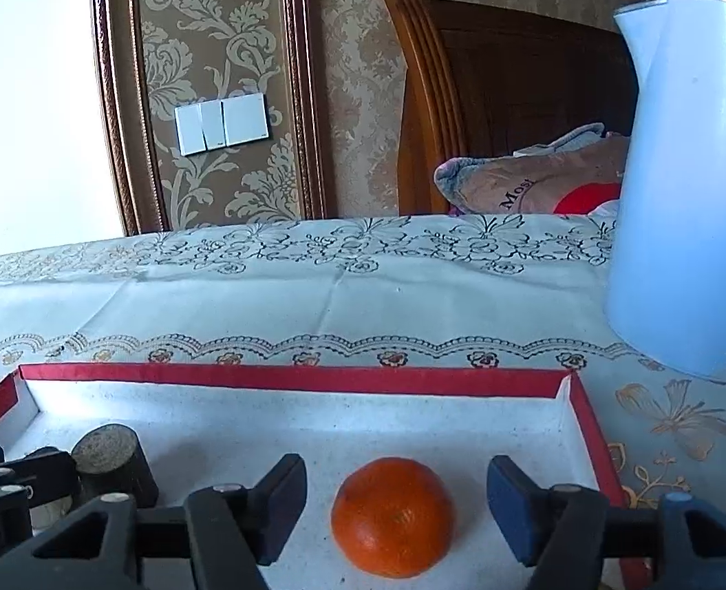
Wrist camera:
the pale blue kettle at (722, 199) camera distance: 23.1 cm
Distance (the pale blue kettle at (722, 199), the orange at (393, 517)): 24.1 cm
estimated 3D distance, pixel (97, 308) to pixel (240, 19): 67.7 cm
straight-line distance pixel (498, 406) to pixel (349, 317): 15.1 cm
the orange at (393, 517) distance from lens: 15.8 cm
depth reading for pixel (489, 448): 22.2 cm
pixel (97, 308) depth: 41.0 cm
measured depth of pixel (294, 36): 91.2 cm
